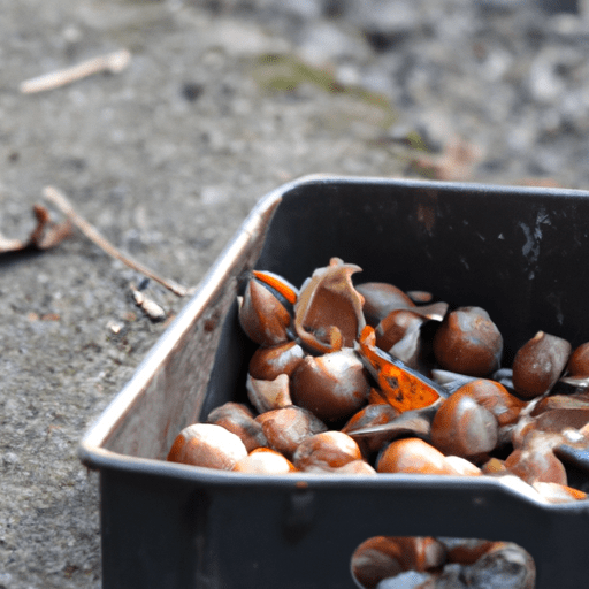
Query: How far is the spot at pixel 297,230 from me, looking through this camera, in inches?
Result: 15.0 in
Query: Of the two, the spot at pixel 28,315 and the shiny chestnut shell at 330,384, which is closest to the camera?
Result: the shiny chestnut shell at 330,384
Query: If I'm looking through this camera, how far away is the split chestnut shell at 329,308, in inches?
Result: 14.4 in
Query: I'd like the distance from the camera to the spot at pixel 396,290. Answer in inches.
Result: 14.8 in
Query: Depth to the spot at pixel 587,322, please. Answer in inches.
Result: 14.5 in
